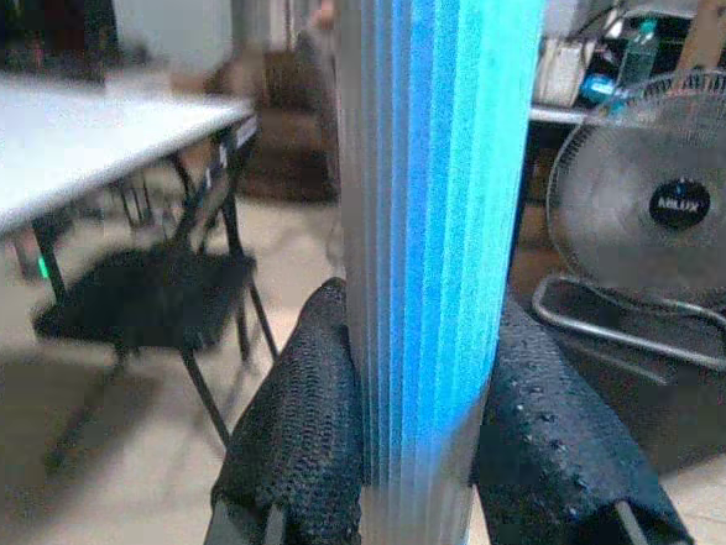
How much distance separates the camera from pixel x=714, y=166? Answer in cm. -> 84.6 centimeters or so.
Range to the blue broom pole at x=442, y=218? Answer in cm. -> It's 5.7 centimeters away.
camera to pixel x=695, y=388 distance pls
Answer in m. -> The depth is 0.915 meters.
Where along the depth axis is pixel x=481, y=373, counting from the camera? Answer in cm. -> 6.6 centimeters.
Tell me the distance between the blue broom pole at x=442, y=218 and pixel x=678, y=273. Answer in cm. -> Just about 103.5 centimeters.
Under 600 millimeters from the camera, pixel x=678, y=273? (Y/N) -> N.
